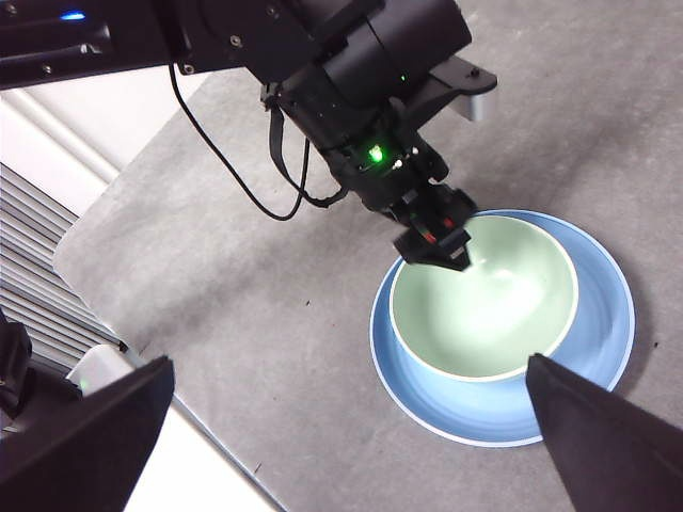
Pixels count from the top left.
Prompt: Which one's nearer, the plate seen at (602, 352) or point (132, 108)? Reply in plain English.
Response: Between the plate seen at (602, 352) and point (132, 108), the one that comes first in depth is the plate seen at (602, 352).

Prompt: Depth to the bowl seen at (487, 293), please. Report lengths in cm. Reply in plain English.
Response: The range from the camera to the bowl seen at (487, 293) is 40.6 centimetres.

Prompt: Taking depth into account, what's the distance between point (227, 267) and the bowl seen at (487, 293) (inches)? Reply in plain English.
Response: The bowl seen at (487, 293) lies at a distance from point (227, 267) of about 11.9 inches.

